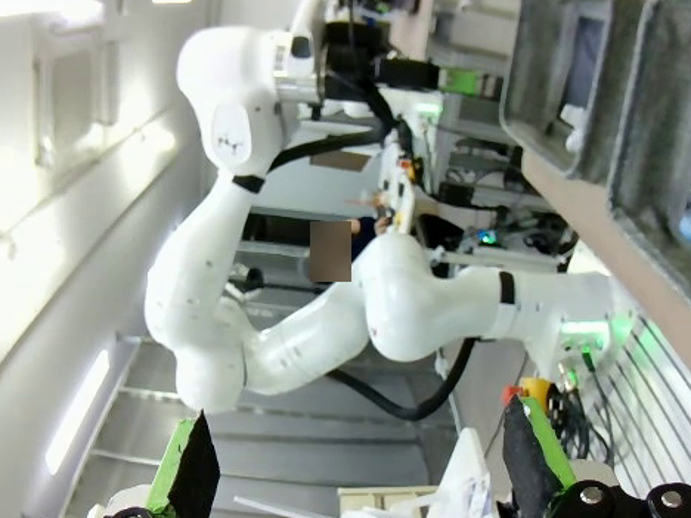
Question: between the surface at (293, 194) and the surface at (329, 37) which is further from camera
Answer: The surface at (293, 194).

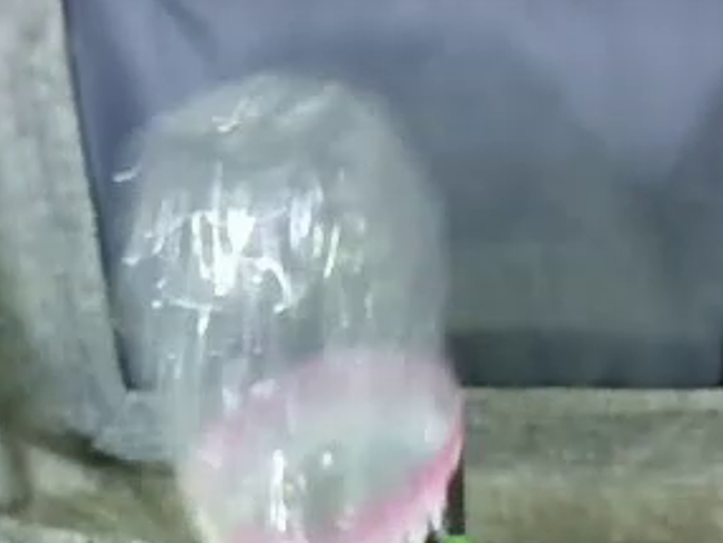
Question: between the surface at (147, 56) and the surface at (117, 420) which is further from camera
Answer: The surface at (117, 420).

